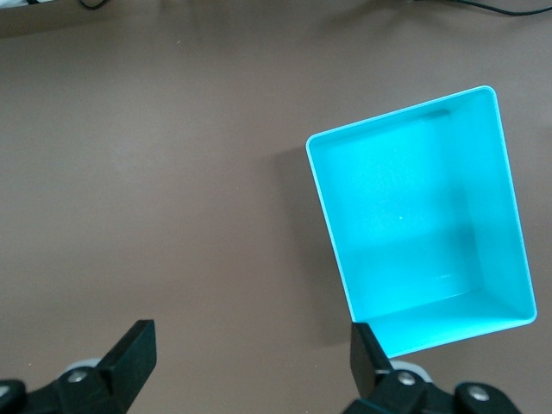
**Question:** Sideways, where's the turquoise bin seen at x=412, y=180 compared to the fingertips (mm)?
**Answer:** 225 millimetres to the right

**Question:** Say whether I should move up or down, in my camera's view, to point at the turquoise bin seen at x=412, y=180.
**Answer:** up

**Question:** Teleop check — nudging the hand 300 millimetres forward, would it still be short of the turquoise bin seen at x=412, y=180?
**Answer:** yes

